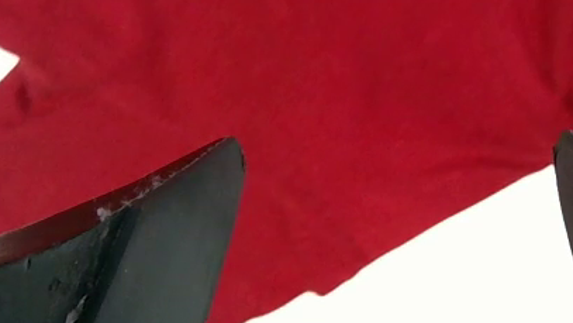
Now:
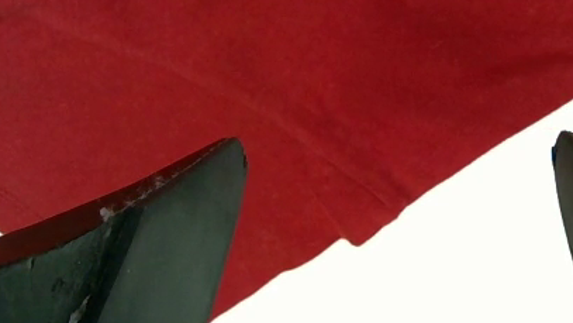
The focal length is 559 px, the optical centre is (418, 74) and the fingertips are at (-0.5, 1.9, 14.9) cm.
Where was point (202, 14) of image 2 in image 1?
[225, 104]
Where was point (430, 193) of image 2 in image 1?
[382, 259]
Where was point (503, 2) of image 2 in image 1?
[448, 119]
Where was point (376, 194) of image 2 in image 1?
[340, 255]
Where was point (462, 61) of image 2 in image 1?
[417, 157]
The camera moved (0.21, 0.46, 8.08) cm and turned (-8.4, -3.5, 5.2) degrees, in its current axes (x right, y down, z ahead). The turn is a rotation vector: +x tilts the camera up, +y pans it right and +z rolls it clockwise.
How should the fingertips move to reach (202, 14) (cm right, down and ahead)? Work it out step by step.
In image 1: (225, 104)
Lens distortion: small
Without the rotation = (225, 104) rotated by (8.4, 3.5, -5.2) degrees = (262, 38)
Shift in x = 262 - 202 = 60 px
Pixels from centre = 262 - 418 = -156 px
Depth = (focal length · move right - pixels from centre · move ahead) / shift = (559 · 0.21 - (-156) · 8.08) / 60 = (117.39 - (-1260.48)) / 60 = 1377.87 / 60 = 23.0 cm
Right of the camera = (x - centre x) · depth / focal length = (202 - 418) · 23.0 / 559 = -8.9 cm
Down from the camera = (y - centre y) · depth / focal length = (14 - 74) · 23.0 / 559 = -2.5 cm
Offset = (right, down, depth) - fingertips = (-8.9, -2.5, 23.0) - (-0.5, 1.9, 14.9) = (-8.4, -4.4, 8.1) cm
Between the fingers? no
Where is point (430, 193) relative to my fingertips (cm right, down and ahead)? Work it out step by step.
In image 1: (382, 259)
Lens distortion: small
Without the rotation = (382, 259) rotated by (8.4, 3.5, -5.2) degrees = (430, 172)
Shift in y = 172 - 193 = -21 px
Pixels from centre = 172 - 74 = 98 px
Depth = (focal length · move down - pixels from centre · move ahead) / shift = (559 · 0.46 - 98 · 8.08) / (-21) = (257.14 - 791.84) / (-21) = -534.7 / (-21) = 25.5 cm
Right of the camera = (x - centre x) · depth / focal length = (430 - 418) · 25.5 / 559 = 0.5 cm
Down from the camera = (y - centre y) · depth / focal length = (193 - 74) · 25.5 / 559 = 5.4 cm
Offset = (right, down, depth) - fingertips = (0.5, 5.4, 25.5) - (-0.5, 1.9, 14.9) = (1.0, 3.5, 10.6) cm
Between the fingers? no
